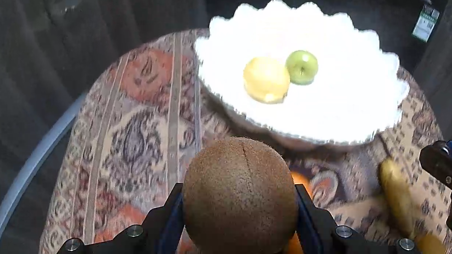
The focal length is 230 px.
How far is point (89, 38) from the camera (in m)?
0.349
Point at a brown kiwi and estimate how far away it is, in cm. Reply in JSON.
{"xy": [240, 210], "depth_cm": 8.5}
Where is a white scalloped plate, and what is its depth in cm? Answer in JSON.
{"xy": [354, 98], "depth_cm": 29.3}
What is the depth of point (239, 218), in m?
0.084
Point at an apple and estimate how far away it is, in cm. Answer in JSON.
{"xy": [301, 63], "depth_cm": 28.3}
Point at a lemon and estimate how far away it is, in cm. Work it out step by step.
Pixel: (266, 78)
Endpoints: (243, 80), (290, 80)
Apparent size = 290 - 243 = 47 px
Real size ~ 5.7 cm
Depth = focal length * real size / apparent size = 230 * 5.7 / 47 = 27.9 cm
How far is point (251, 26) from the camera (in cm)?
33.8
